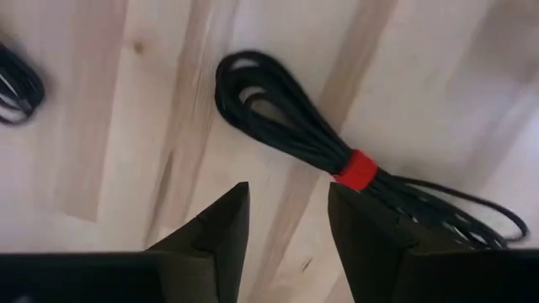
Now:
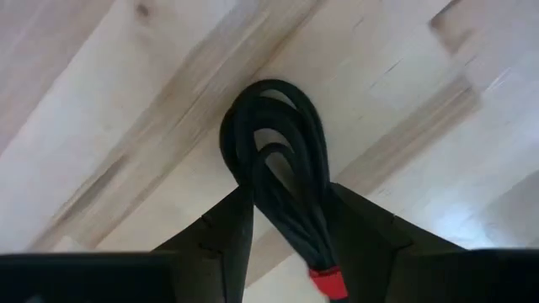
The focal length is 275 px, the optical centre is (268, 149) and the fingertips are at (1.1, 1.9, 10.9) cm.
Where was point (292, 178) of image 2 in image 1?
[284, 116]
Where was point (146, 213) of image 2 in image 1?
[205, 186]
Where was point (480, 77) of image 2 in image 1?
out of view
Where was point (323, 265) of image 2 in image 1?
[340, 167]
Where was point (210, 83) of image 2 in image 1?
[201, 75]
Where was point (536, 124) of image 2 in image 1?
out of view
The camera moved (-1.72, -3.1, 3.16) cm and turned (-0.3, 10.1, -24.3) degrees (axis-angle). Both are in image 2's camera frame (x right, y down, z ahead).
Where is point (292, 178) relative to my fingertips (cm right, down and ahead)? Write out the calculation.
Match in image 1: (284, 116)
Lens distortion: small
Corrected for the turn = (284, 116) rotated by (0.3, -10.1, 24.3) degrees = (249, 114)
Shift in y = 114 - 178 = -64 px
Pixels from centre = 114 - 149 = -35 px
Depth = (focal length × move down - pixels from centre × move ahead) / shift = (275 × (-3.1) - (-35) × 3.16) / (-64) = (-852.5 - (-110.6)) / (-64) = -741.9 / (-64) = 11.6 cm
Right of the camera = (x - centre x) × depth / focal length = (292 - 268) × 11.6 / 275 = 1.0 cm
Down from the camera = (y - centre y) × depth / focal length = (178 - 149) × 11.6 / 275 = 1.2 cm
From the fingertips = (right, down, depth) - fingertips = (1.0, 1.2, 11.6) - (1.1, 1.9, 10.9) = (-0.1, -0.7, 0.7) cm
Between the fingers? maybe
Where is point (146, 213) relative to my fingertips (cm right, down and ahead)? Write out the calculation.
Match in image 1: (205, 186)
Lens distortion: small
Corrected for the turn = (205, 186) rotated by (0.3, -10.1, 24.3) degrees = (143, 145)
Shift in y = 145 - 213 = -68 px
Pixels from centre = 145 - 149 = -4 px
Depth = (focal length × move down - pixels from centre × move ahead) / shift = (275 × (-3.1) - (-4) × 3.16) / (-68) = (-852.5 - (-12.64)) / (-68) = -839.86 / (-68) = 12.4 cm
Right of the camera = (x - centre x) × depth / focal length = (146 - 268) × 12.4 / 275 = -5.5 cm
Down from the camera = (y - centre y) × depth / focal length = (213 - 149) × 12.4 / 275 = 2.9 cm
From the fingertips = (right, down, depth) - fingertips = (-5.5, 2.9, 12.4) - (1.1, 1.9, 10.9) = (-6.6, 1.0, 1.5) cm
Between the fingers? no
